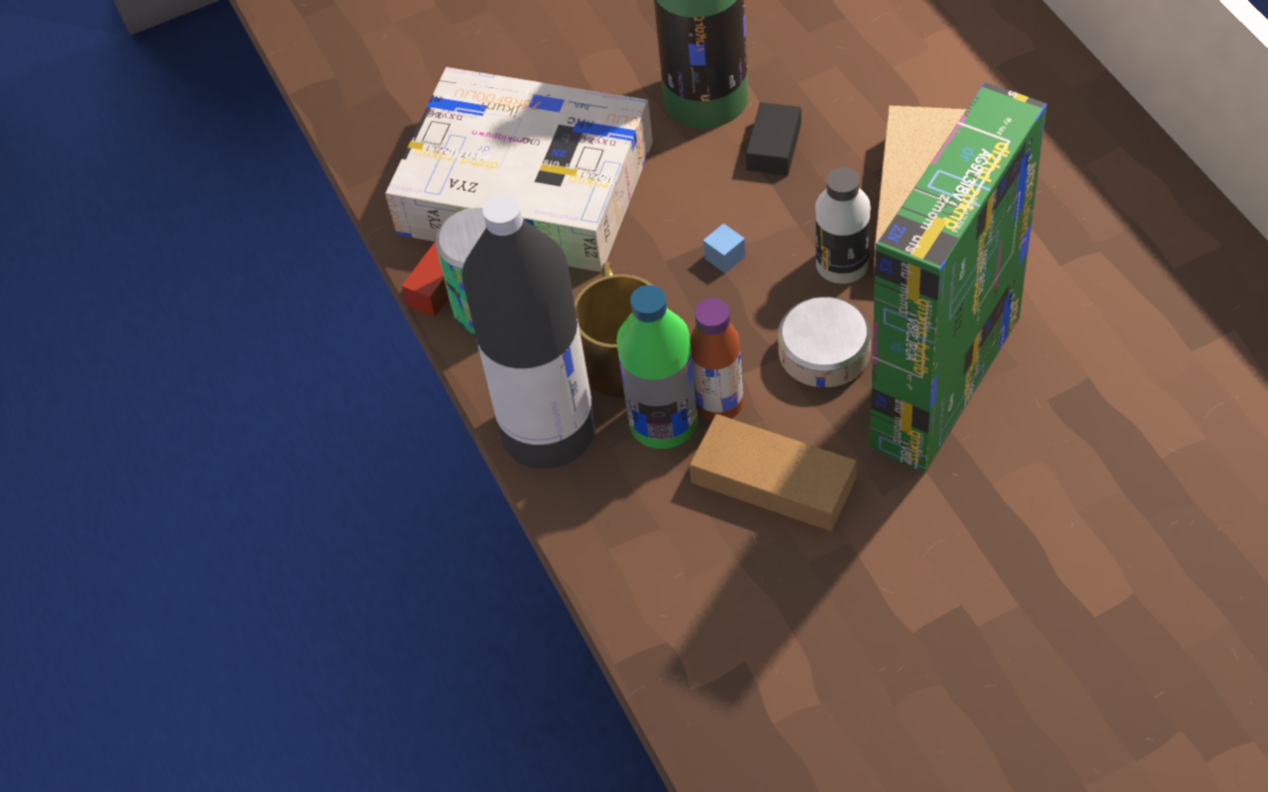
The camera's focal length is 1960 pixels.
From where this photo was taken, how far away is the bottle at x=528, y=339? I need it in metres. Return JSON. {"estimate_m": 1.62}
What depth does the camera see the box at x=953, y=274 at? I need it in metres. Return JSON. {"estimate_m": 1.55}
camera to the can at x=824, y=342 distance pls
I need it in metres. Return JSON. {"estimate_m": 1.79}
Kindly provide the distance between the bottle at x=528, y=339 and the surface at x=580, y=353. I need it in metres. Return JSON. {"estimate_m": 0.09}
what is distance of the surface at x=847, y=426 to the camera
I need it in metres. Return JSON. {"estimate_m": 1.78}
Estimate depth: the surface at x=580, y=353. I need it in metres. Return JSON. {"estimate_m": 1.69}
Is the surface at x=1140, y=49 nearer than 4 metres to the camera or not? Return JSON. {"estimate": true}
